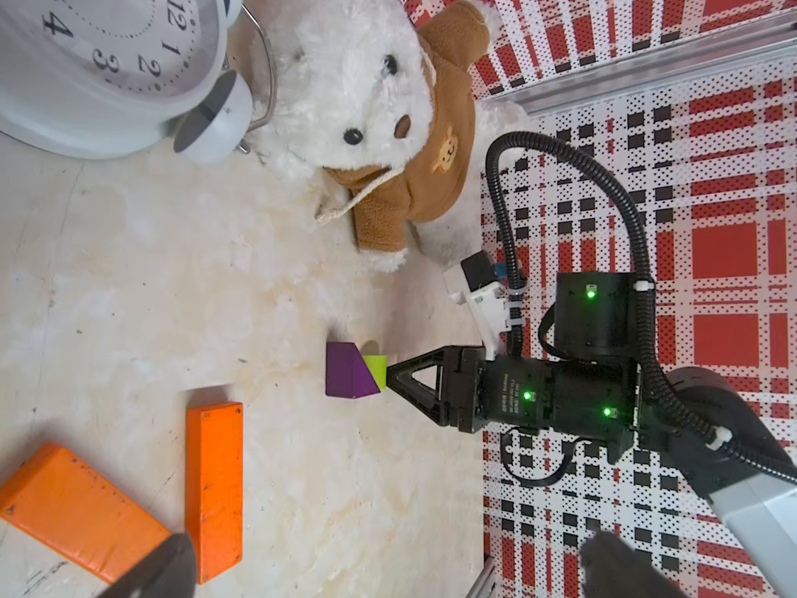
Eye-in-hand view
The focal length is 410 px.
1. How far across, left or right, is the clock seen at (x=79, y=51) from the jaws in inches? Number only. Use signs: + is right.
-4.4
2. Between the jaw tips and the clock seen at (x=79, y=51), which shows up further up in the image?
the clock seen at (x=79, y=51)
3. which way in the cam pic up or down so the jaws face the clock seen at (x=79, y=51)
up
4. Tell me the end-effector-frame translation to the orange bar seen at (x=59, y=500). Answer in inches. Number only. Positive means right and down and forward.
[-5.3, 1.9, 2.3]
